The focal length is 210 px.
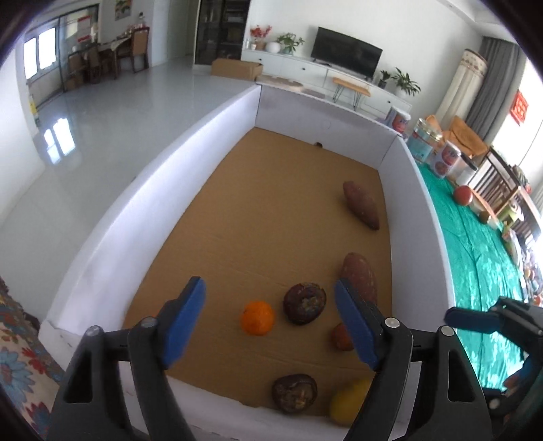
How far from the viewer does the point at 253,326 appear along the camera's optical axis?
0.160 m

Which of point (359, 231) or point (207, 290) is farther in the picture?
point (359, 231)

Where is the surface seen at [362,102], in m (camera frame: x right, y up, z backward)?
(1.238, 1.599, -2.213)

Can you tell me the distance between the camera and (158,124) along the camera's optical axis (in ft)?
4.714

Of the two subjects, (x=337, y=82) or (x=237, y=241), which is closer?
(x=237, y=241)

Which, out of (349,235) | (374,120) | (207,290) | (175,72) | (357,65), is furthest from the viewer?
(175,72)

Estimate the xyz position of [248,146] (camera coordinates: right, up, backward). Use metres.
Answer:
(-0.035, 0.140, -0.358)

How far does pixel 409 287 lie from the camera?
19.9cm

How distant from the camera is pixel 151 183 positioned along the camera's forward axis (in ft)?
0.548

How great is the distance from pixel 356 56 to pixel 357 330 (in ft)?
10.032

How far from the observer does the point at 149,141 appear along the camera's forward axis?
1286mm

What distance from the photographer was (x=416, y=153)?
47.7cm

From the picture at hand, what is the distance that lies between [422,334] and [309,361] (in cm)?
14.4

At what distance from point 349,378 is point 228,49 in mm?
3405

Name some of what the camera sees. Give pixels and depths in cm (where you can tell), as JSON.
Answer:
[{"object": "white-walled box", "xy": [163, 190], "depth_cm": 19.1}, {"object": "yellow lemon", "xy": [350, 400]}, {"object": "orange", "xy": [257, 318], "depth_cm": 16.1}, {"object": "dark round fruit", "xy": [304, 303], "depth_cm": 18.4}]

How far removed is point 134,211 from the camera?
15.5 cm

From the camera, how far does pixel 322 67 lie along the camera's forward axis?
205.1 centimetres

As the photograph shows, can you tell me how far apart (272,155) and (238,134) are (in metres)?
0.072
